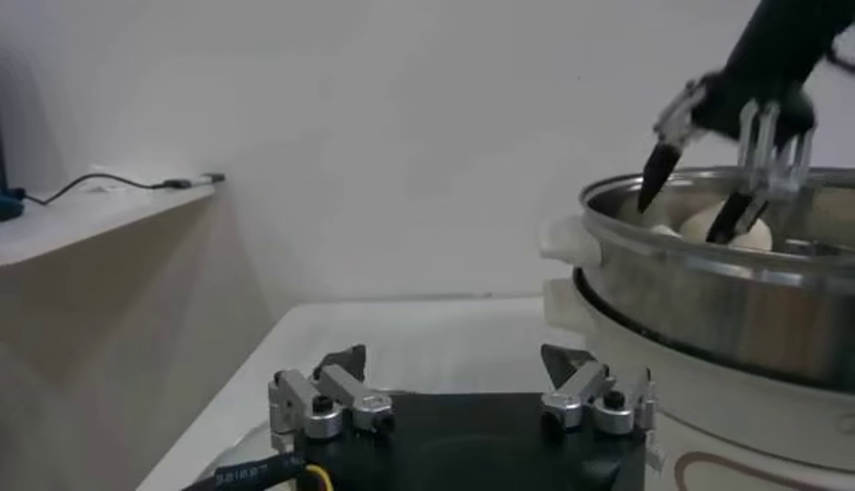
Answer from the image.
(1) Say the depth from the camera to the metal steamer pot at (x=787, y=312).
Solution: 22.6 cm
